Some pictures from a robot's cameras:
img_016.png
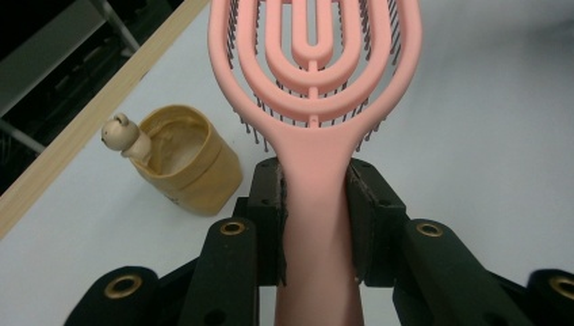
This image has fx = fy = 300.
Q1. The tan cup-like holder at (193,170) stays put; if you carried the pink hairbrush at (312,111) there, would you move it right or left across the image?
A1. left

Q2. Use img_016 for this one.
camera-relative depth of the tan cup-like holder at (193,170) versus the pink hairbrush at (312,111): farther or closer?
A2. farther

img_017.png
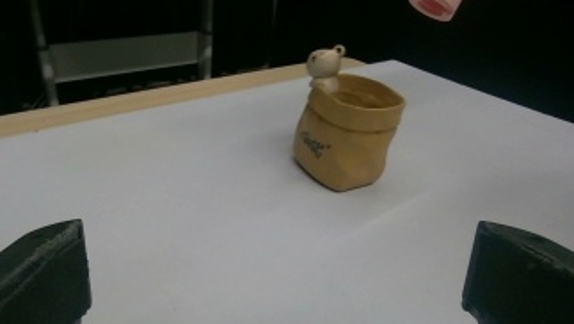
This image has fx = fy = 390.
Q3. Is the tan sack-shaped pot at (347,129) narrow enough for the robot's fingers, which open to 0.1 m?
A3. Yep

